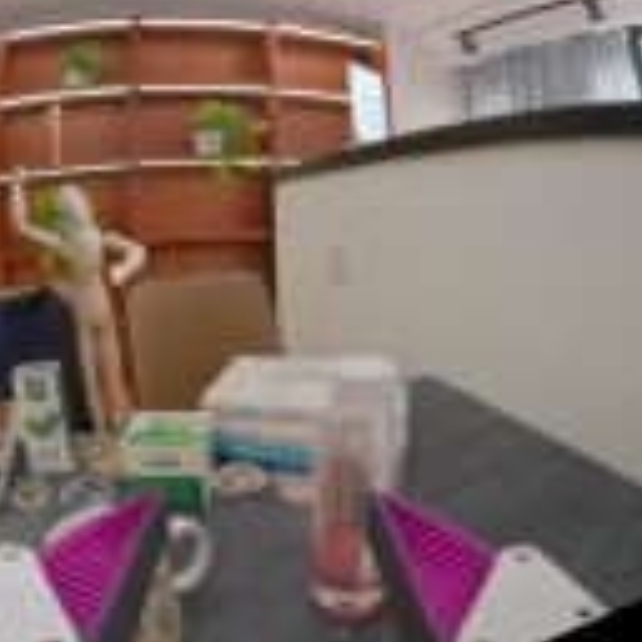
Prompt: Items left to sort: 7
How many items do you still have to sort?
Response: 7 items.

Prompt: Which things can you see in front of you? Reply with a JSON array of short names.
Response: ["wooden mannequin", "clear bottle", "mug", "green-and-white box", "stack of books or boxes", "chair", "potted plants", "shelving unit", "table", "partition wall"]

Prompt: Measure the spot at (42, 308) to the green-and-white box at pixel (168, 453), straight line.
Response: 0.74 m

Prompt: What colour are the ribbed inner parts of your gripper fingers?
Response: They are bright magenta.

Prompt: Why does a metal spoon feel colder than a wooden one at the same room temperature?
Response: Metal conducts heat away from your hand faster than wood does.

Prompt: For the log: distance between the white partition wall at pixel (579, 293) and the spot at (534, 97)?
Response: 2.21 m

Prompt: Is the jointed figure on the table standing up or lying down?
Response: The figure is standing upright.

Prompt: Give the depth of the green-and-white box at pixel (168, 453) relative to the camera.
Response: 0.39 m

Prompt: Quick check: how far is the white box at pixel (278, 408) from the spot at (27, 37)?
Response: 2.57 m

